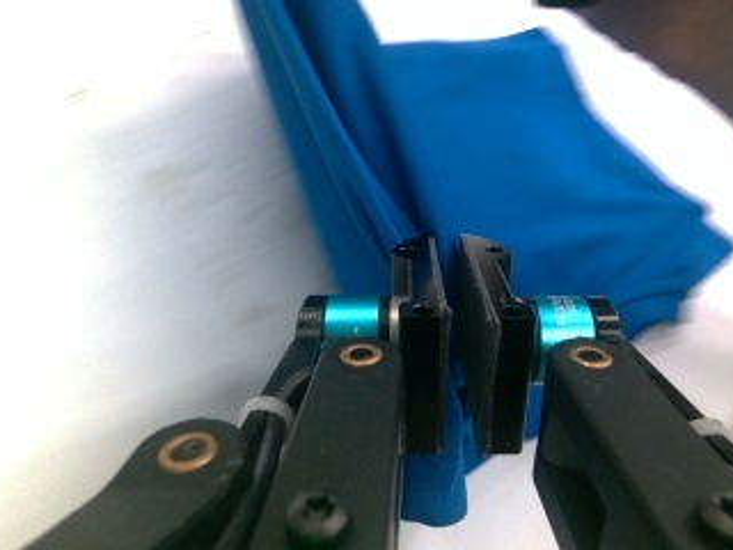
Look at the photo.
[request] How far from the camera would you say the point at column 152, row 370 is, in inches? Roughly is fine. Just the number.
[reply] 6
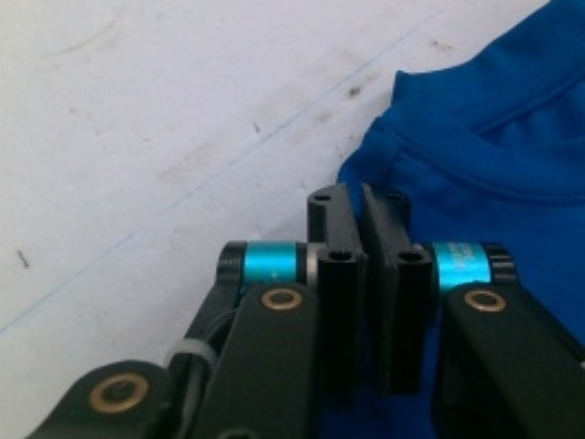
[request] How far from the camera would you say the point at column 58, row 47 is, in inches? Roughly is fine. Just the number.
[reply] 6
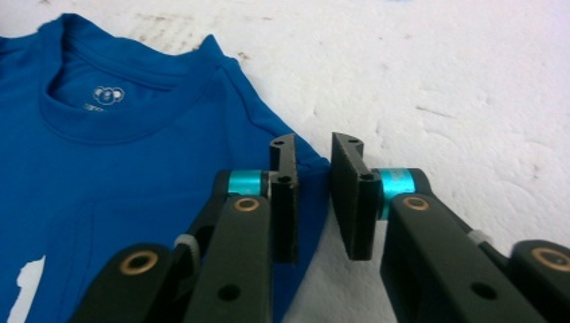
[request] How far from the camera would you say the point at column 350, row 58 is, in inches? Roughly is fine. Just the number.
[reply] 6
